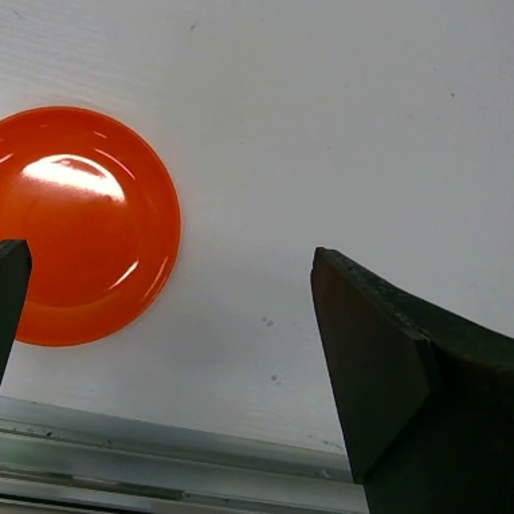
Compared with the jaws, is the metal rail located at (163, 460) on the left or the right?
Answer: left
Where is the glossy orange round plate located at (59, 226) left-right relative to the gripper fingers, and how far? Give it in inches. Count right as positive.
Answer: -3.1
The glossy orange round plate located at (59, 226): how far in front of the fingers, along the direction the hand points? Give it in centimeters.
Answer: 11.9
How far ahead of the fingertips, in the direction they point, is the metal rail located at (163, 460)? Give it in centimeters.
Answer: 0.5
